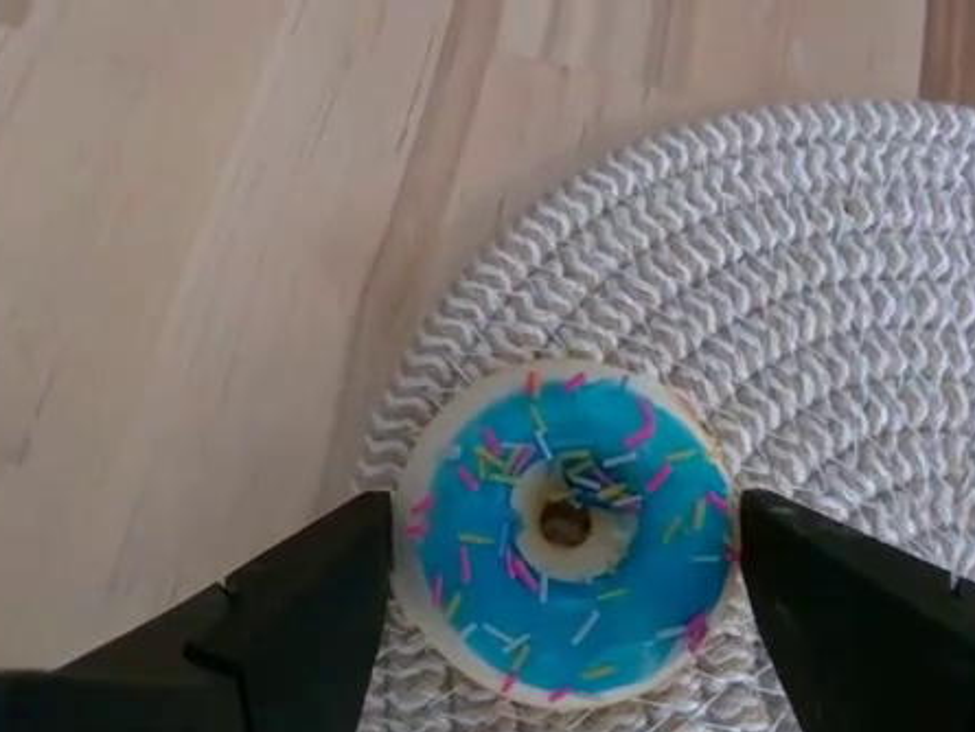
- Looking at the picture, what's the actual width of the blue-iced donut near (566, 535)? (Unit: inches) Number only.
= 1.8
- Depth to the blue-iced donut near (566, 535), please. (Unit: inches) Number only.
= 3.8
